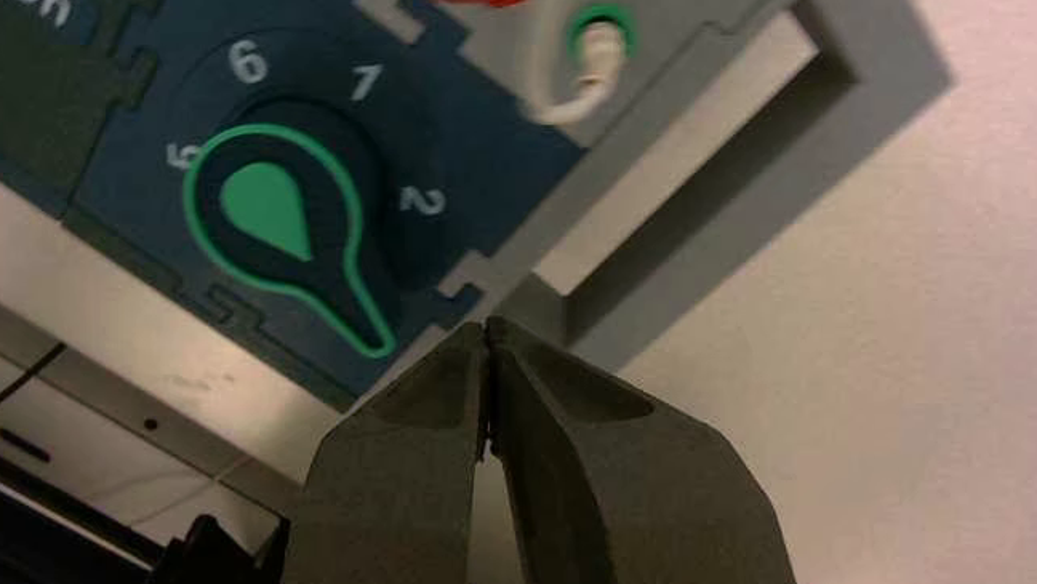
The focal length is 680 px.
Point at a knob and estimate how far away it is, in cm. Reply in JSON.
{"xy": [284, 175], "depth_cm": 14.6}
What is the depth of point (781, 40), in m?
0.202
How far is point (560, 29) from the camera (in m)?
0.143
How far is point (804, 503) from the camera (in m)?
0.298
